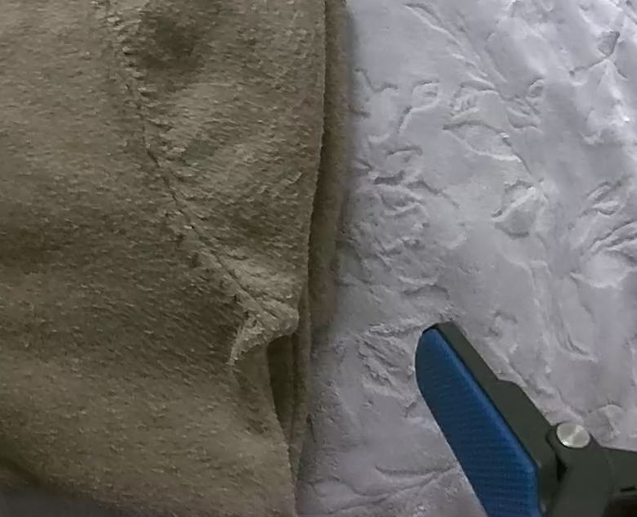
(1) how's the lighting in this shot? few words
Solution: Dim, a bit dull
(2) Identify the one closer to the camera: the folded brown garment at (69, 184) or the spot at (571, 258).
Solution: the folded brown garment at (69, 184)
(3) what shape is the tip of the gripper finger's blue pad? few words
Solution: Rounded
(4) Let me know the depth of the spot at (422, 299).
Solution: 21.7cm
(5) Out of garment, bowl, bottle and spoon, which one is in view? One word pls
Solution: Garment
